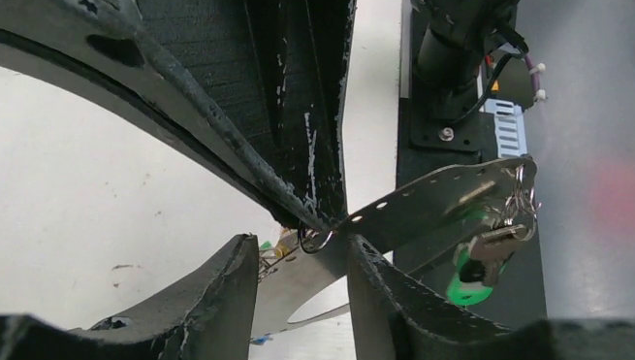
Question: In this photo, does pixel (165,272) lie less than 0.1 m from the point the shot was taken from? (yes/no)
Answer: no

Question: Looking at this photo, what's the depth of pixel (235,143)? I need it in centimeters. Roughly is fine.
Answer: 9

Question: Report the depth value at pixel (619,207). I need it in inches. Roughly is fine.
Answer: 16

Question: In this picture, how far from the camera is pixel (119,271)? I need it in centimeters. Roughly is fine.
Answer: 36

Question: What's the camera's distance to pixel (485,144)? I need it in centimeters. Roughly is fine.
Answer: 42

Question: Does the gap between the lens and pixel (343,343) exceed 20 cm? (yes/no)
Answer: yes

